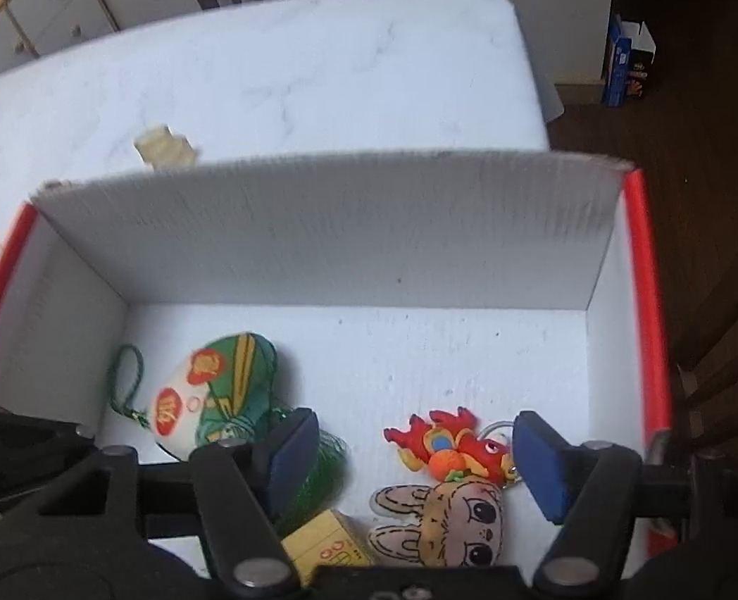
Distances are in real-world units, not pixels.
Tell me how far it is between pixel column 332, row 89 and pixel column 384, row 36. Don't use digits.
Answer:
Eight centimetres.
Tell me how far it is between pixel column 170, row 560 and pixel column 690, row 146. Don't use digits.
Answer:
One hundred fifty centimetres.
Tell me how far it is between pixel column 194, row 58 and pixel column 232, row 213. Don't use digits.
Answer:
Thirty-two centimetres.
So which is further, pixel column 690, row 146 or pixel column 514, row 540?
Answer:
Pixel column 690, row 146.
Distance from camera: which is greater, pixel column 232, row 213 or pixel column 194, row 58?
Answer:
Pixel column 194, row 58.
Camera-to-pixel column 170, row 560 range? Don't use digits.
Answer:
Six centimetres.
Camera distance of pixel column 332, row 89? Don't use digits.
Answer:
Thirty-eight centimetres.
